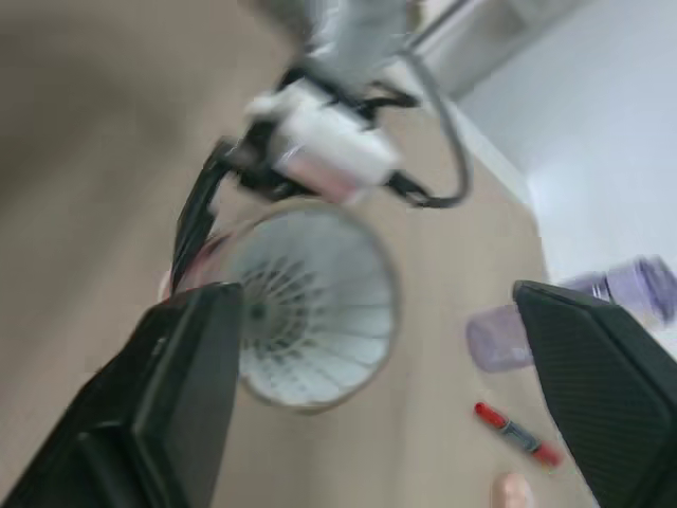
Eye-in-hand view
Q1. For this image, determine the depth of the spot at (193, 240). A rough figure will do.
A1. The camera is separated from the spot at (193, 240) by 19 cm.

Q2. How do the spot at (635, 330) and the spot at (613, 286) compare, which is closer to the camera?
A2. Depth-wise, of the spot at (635, 330) and the spot at (613, 286), the nearer is the spot at (635, 330).

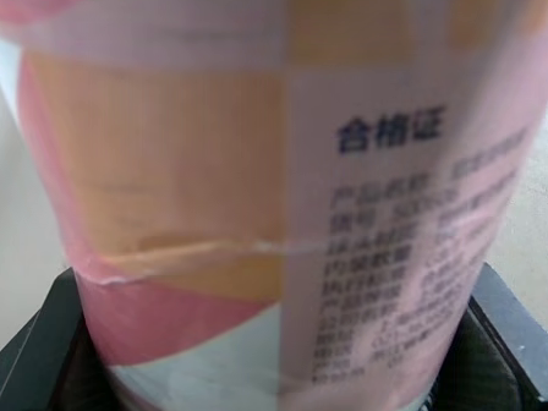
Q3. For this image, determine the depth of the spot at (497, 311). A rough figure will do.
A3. The camera is separated from the spot at (497, 311) by 7 cm.

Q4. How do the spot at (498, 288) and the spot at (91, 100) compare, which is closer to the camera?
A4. Depth-wise, of the spot at (498, 288) and the spot at (91, 100), the nearer is the spot at (91, 100).

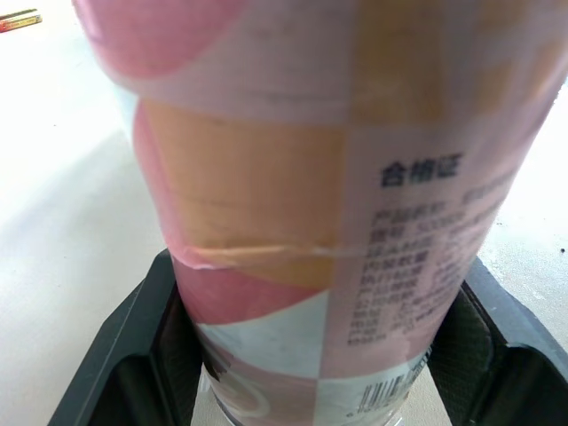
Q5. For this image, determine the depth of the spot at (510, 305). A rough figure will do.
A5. The camera is separated from the spot at (510, 305) by 6 cm.

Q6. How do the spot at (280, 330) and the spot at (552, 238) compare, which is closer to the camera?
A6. Depth-wise, of the spot at (280, 330) and the spot at (552, 238), the nearer is the spot at (280, 330).

